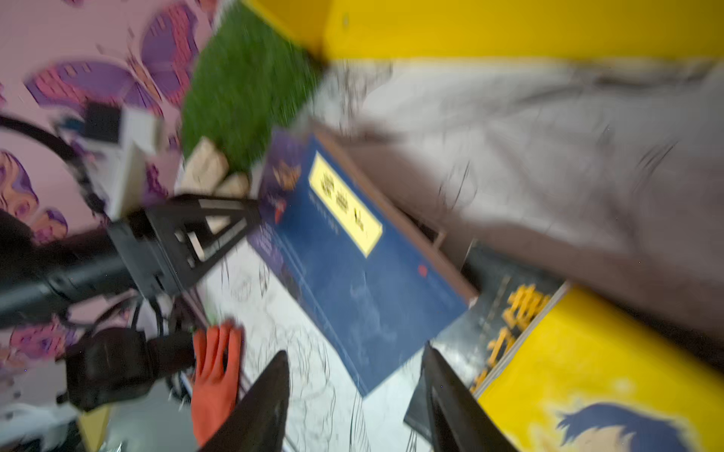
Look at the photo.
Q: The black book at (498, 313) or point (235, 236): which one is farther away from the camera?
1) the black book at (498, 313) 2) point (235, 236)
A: 2) point (235, 236)
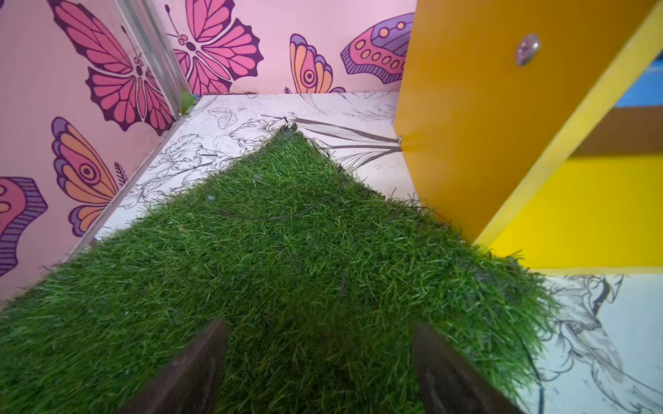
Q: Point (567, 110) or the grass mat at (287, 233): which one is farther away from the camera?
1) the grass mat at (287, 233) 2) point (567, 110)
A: 1) the grass mat at (287, 233)
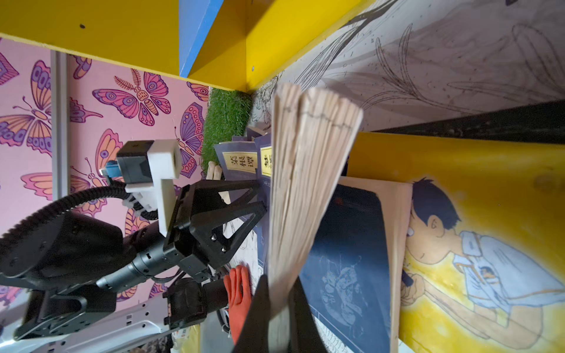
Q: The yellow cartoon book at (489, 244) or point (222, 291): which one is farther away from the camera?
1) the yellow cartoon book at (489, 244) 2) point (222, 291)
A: 2) point (222, 291)
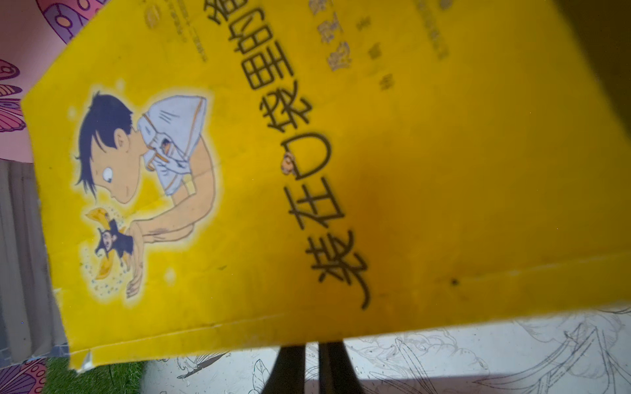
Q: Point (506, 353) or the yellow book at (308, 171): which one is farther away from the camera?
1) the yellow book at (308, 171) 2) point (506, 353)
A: 2) point (506, 353)
